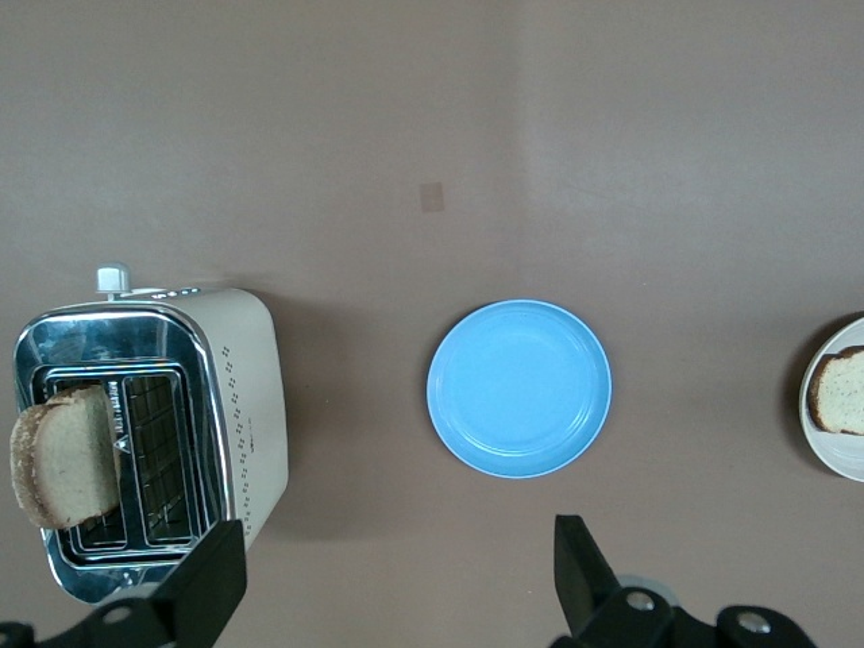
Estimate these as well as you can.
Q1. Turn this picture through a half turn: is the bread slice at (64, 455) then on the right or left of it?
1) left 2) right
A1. 2) right

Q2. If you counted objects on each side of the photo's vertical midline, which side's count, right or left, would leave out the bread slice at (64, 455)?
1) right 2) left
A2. 1) right

